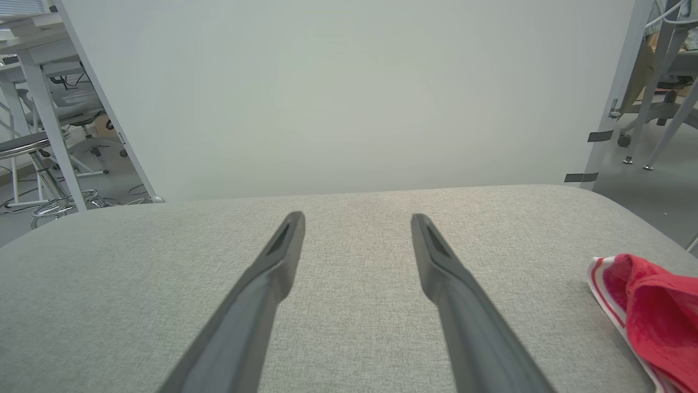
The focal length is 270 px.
Which sits further from the lens, the surface at <569, 21> or the surface at <535, 131>? Answer: The surface at <535, 131>.
The surface at <202, 297> — depth? Answer: About 281 mm.
I need to know which of the surface at <468, 340> and the surface at <104, 271> is farther from the camera. Answer: The surface at <104, 271>.
Depth ordering question: the surface at <535, 250> in front of the surface at <468, 134> relative to the camera? (yes/no) Answer: Yes.
how far between the surface at <104, 271> and the surface at <468, 340> Answer: About 450 mm.
